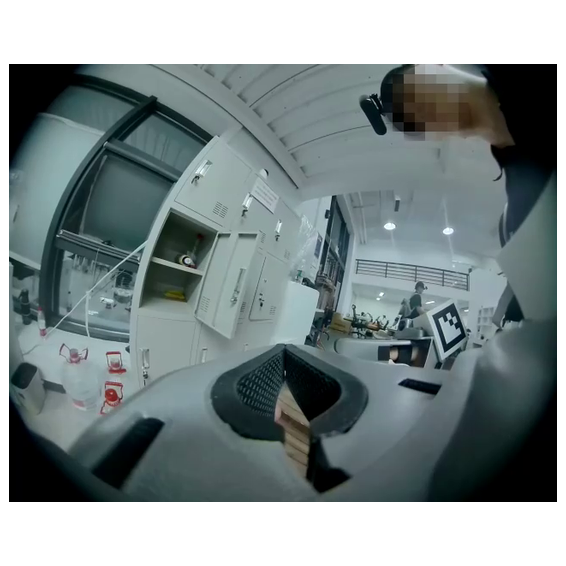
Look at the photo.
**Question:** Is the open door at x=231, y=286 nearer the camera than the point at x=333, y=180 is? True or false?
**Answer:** True.

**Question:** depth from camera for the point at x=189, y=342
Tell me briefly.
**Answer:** About 0.512 metres from the camera.

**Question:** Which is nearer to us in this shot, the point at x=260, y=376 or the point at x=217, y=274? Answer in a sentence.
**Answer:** That's the point at x=260, y=376.

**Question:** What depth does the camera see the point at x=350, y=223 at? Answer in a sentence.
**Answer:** Its depth is about 4.939 metres.

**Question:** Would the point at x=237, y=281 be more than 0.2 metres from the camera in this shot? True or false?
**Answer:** True.

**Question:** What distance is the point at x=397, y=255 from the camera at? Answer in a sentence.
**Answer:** That's 5.126 metres.

